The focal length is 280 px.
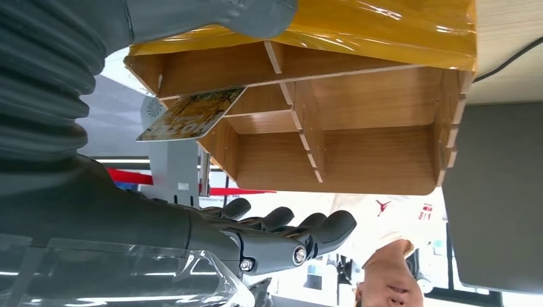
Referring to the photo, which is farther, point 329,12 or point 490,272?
point 490,272

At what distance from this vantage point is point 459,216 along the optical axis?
295 mm

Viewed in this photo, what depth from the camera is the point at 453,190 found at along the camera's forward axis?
31.3 cm

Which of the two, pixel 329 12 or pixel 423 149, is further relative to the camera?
pixel 423 149

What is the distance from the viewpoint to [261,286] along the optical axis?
146.16 inches

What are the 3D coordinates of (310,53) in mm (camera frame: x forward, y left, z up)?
(165, -24, 62)

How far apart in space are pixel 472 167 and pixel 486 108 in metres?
0.103

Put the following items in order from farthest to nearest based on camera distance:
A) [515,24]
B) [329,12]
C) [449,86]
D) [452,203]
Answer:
1. [452,203]
2. [515,24]
3. [449,86]
4. [329,12]

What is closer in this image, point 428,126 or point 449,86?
point 449,86

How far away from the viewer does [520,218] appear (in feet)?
0.900

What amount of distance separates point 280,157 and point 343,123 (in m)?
0.077

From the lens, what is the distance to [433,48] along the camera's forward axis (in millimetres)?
133

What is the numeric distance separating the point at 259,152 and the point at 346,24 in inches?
7.74

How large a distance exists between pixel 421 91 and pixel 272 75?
5.10 inches

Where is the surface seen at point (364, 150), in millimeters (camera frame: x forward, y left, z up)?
(266, -90, 6)

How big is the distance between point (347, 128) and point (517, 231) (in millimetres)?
195

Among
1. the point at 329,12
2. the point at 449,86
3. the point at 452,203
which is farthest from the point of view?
the point at 452,203

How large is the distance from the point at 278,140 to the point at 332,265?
1.878 metres

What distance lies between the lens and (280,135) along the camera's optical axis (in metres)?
0.312

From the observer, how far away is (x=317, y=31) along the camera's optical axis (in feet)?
0.448

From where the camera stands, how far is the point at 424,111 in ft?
0.779

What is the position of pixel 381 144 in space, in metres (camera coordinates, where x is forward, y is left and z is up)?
(0.262, -0.105, 0.011)

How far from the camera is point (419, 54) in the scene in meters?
0.137
